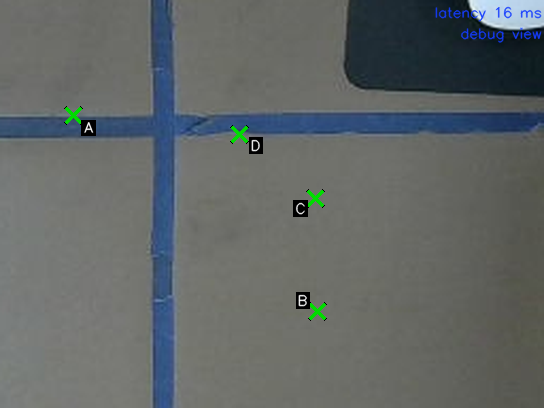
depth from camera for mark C 0.473 m
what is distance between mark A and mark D 0.078 m
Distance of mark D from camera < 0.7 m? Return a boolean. true
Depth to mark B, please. 0.487 m
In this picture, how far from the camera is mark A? 0.447 m
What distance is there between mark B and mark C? 0.056 m
